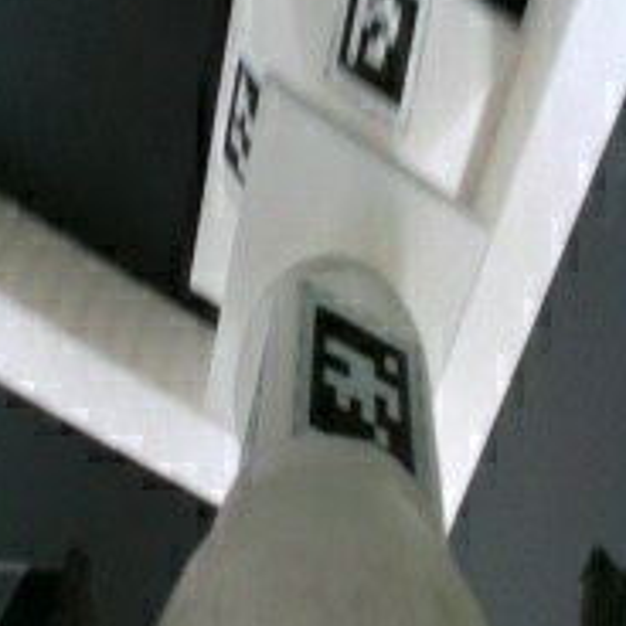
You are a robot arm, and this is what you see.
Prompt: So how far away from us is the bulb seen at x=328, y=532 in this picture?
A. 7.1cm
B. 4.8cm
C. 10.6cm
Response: A. 7.1cm

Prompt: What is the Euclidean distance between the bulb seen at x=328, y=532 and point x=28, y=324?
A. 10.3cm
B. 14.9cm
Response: B. 14.9cm

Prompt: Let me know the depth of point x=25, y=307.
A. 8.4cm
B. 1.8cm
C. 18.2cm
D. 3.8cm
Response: C. 18.2cm

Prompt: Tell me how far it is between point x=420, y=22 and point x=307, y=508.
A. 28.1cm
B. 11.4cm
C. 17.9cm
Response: B. 11.4cm

